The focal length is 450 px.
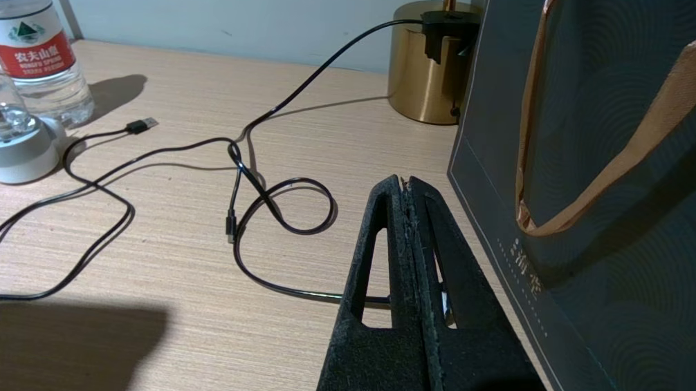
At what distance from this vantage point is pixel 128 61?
23.61 inches

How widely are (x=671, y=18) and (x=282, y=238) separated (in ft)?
0.954

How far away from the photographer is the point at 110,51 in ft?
2.044

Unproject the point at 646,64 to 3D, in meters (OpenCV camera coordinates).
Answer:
(0.129, -0.057, 0.186)

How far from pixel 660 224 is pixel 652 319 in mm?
45

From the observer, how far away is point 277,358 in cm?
29.1

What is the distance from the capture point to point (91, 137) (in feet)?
1.547

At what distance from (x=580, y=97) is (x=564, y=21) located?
1.70 inches

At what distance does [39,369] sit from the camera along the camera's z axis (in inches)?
11.15

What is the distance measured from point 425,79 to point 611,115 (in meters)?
0.285

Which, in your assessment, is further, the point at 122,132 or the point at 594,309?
the point at 122,132

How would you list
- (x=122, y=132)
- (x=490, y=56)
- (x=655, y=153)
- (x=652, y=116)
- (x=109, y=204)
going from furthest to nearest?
(x=122, y=132), (x=109, y=204), (x=490, y=56), (x=655, y=153), (x=652, y=116)

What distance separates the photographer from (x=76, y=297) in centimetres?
32.5

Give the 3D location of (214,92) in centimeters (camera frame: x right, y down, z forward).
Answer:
(-15.9, -12.3, 54.4)

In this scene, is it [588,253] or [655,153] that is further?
[588,253]

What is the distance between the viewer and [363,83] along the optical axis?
0.569 m

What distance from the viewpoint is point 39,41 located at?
1.387 ft

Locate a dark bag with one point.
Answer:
[647, 164]
